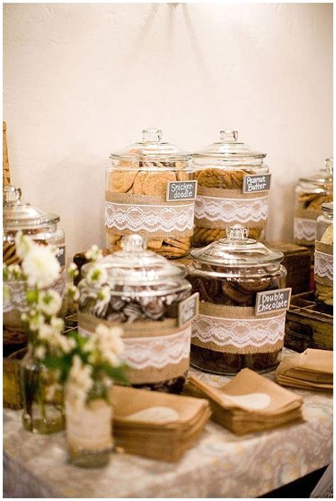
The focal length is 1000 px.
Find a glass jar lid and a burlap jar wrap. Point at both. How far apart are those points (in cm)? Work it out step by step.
Glass jar lid: pixel (140, 265), depth ~ 164.1 cm
Burlap jar wrap: pixel (149, 347), depth ~ 161.8 cm
Offset across the image ~ 13.4 cm
Depth offset = 164.1 - 161.8 = 2.3 cm
Total distance = sqrt(offset across the image**2 + depth offset**2) = sqrt(13.4**2 + 2.3**2) = 13.6 cm
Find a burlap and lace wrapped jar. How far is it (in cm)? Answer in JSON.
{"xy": [142, 312], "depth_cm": 160.9}
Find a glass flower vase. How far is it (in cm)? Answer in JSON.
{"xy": [40, 397], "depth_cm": 157.5}
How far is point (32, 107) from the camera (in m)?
1.990
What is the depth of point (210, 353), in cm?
184.4
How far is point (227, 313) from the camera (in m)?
1.805
